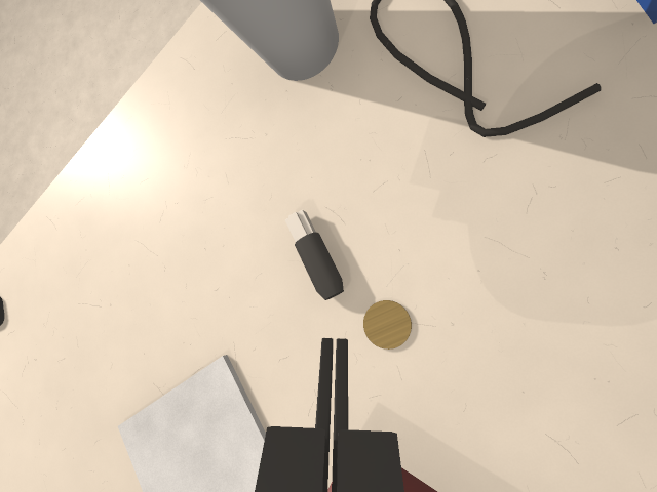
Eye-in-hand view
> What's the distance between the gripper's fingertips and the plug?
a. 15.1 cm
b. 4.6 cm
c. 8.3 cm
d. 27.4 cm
c. 8.3 cm
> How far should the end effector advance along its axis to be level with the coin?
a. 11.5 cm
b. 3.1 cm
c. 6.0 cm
c. 6.0 cm
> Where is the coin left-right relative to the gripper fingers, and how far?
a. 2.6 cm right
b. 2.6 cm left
a. 2.6 cm right
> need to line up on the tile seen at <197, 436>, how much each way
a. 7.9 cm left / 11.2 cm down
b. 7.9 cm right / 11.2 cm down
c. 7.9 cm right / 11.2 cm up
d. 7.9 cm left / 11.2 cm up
a. 7.9 cm left / 11.2 cm down
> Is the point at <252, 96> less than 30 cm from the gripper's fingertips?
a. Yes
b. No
a. Yes
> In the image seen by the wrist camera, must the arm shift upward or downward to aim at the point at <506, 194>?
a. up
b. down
a. up
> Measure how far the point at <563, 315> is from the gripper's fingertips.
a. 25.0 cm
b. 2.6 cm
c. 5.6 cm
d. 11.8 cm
d. 11.8 cm
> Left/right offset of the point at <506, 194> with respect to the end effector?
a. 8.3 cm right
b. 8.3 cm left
a. 8.3 cm right
